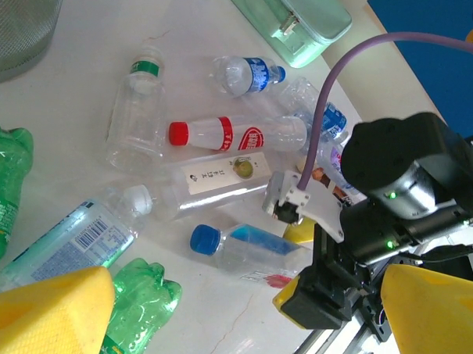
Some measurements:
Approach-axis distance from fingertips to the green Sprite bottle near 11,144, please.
Still 0.166 m.
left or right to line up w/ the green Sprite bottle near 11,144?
Left.
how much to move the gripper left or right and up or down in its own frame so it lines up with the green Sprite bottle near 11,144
Shift 0.195 m to the left and 0.021 m down.
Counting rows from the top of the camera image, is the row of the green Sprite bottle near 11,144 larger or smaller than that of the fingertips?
The row number is smaller for the green Sprite bottle near 11,144.
